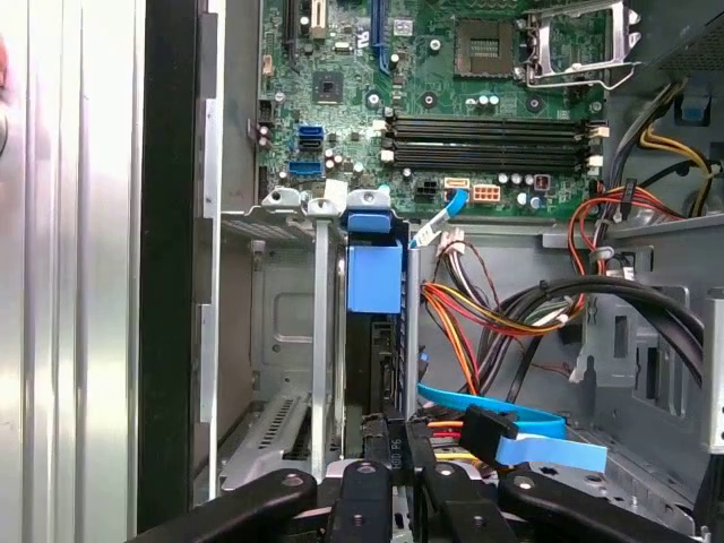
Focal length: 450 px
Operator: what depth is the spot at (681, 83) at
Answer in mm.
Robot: 300 mm
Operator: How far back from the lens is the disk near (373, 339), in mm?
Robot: 180 mm
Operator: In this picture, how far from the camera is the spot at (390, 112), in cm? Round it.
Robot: 30 cm
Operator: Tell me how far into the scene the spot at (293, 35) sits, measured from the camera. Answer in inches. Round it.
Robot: 12 in
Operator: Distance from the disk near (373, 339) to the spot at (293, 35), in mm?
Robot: 236 mm
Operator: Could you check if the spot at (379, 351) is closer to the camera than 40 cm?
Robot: yes
